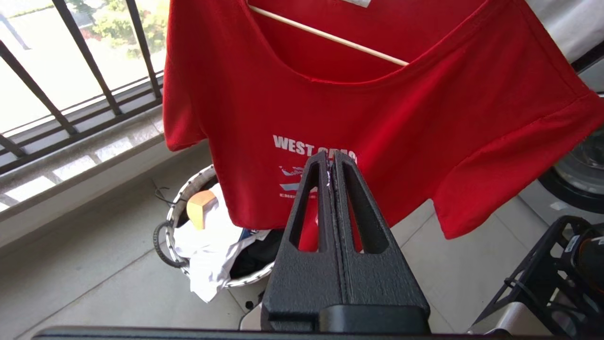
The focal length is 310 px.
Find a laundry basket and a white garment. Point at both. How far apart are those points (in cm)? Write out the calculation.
Laundry basket: pixel (204, 180), depth ≈ 94.7 cm
White garment: pixel (210, 246), depth ≈ 85.1 cm
Gap in the image plane ≈ 18.8 cm
Depth gap = 94.7 − 85.1 = 9.6 cm
Distance = √(gap in the image plane² + depth gap²) = √(18.8² + 9.6²) = 21.1 cm
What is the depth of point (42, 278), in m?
1.029
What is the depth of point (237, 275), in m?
0.915
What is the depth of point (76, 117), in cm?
89.4
